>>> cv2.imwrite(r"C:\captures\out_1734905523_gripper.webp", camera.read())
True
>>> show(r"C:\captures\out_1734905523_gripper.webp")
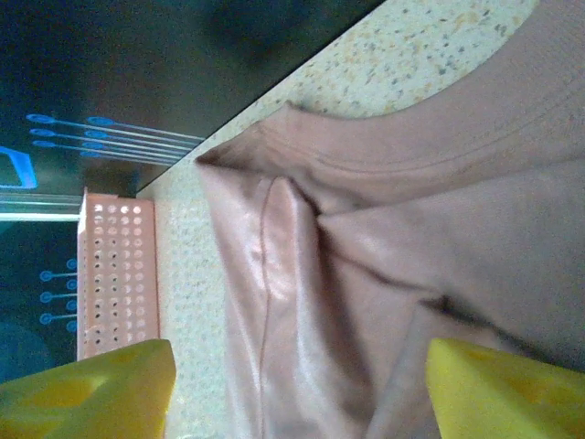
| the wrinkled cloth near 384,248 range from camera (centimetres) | 14.4 |
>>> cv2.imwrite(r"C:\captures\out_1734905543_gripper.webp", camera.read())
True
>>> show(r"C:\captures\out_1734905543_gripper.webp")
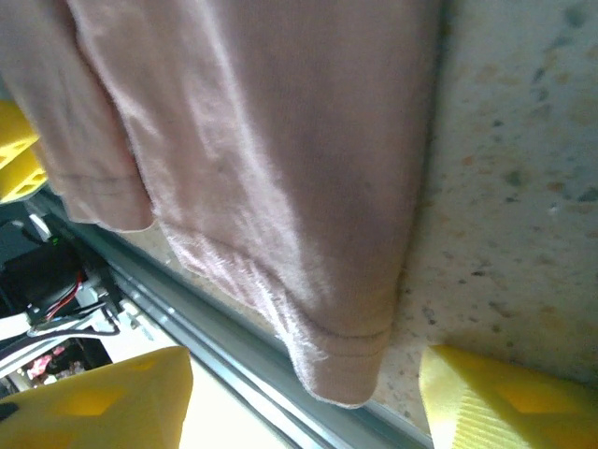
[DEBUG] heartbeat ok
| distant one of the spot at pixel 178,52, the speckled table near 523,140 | spot at pixel 178,52 |
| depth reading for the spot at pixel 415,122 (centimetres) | 6.6 |
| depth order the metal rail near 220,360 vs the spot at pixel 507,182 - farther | metal rail near 220,360 |
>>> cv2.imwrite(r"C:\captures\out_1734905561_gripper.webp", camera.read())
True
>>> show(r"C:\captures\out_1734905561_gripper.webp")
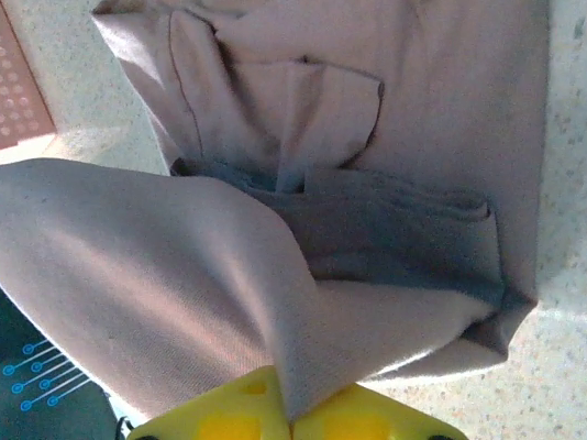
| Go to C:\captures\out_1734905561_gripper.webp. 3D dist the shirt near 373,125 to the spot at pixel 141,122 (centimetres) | 23.3 |
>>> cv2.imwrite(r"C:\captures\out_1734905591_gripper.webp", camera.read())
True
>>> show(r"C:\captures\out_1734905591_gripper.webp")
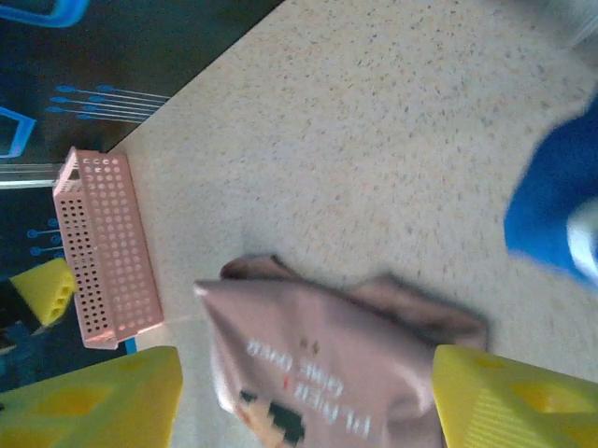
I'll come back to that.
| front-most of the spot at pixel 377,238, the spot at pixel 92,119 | spot at pixel 377,238 |
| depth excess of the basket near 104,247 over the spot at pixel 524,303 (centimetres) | 37.0 |
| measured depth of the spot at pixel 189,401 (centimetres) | 59.5 |
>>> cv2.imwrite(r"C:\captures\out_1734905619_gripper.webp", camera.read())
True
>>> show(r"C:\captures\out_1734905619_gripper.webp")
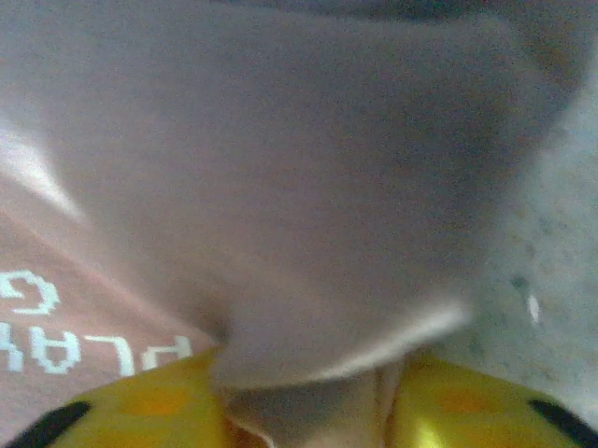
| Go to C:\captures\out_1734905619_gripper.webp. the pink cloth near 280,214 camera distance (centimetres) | 7.5 |
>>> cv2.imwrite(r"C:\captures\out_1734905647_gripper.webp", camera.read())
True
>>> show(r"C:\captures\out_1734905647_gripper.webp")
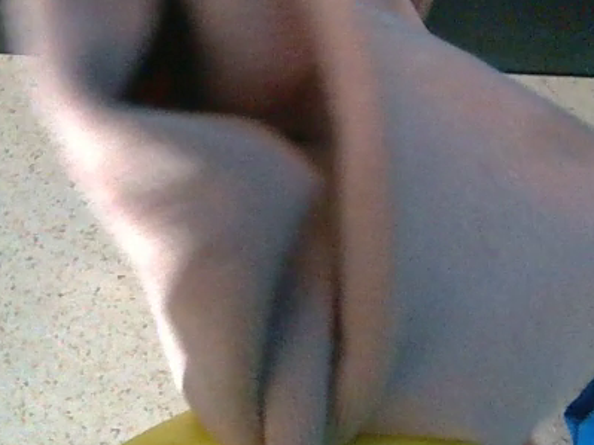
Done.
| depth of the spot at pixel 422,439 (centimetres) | 7.3 |
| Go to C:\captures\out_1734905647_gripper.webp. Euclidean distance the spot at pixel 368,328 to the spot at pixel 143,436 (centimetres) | 3.4 |
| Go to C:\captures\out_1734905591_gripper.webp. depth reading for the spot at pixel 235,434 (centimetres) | 49.5 |
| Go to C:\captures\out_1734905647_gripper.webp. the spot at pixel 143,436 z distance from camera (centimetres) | 7.5 |
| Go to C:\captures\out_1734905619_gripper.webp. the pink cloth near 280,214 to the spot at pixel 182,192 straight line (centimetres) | 2.2 |
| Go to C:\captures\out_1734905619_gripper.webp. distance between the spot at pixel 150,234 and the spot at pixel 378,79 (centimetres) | 6.0 |
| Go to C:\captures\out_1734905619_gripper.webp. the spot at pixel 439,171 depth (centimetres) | 6.9 |
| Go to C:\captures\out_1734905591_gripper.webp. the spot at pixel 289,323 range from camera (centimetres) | 33.4 |
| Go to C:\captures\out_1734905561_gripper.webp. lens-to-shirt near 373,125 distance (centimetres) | 21.4 |
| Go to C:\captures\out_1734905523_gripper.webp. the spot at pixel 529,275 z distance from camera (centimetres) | 9.9 |
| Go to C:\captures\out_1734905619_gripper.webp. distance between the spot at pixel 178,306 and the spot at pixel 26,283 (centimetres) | 4.6 |
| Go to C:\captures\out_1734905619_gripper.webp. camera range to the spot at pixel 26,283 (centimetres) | 10.0 |
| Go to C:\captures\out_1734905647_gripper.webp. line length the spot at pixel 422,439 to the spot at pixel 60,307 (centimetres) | 36.1 |
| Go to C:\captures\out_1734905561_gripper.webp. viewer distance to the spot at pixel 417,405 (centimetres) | 25.9 |
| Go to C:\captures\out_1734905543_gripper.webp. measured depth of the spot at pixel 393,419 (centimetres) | 11.6 |
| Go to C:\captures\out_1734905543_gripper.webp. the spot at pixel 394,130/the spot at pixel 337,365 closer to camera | spot at pixel 394,130 |
